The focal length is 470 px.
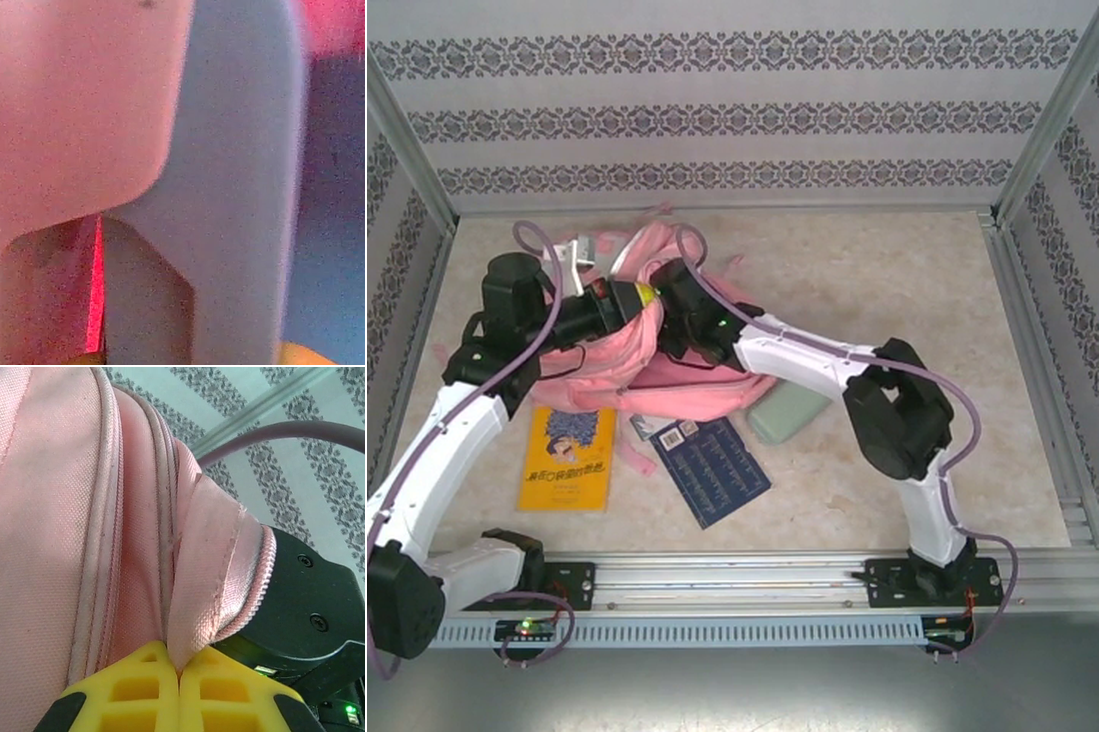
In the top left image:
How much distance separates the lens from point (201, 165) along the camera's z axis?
6.2 centimetres

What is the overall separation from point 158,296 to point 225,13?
1.62 inches

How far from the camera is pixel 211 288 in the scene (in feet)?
0.217

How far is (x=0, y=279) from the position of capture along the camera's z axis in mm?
70

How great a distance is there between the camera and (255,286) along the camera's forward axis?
0.215 ft

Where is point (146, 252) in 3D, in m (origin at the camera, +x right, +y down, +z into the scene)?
(-0.005, 0.010, 0.069)

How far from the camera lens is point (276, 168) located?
6.1 centimetres

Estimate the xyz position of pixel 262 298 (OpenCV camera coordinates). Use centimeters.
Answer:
(1.1, 1.6, 6.6)

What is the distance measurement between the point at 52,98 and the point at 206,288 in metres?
0.033

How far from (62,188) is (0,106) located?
0.044 feet

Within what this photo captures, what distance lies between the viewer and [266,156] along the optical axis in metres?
0.060

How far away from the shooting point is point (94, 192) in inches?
2.54

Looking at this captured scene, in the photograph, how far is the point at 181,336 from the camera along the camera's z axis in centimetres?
7.2

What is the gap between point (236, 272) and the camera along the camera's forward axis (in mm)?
65

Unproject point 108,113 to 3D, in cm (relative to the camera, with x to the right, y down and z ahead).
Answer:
(-1.0, -0.9, 6.1)

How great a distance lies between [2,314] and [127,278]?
0.021 metres
